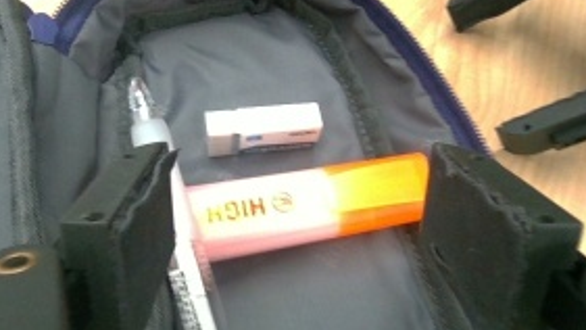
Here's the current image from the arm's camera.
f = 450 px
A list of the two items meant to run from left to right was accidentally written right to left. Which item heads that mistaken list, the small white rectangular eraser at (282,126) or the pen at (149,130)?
the small white rectangular eraser

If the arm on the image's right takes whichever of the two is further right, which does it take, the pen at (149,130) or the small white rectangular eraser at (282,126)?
the small white rectangular eraser

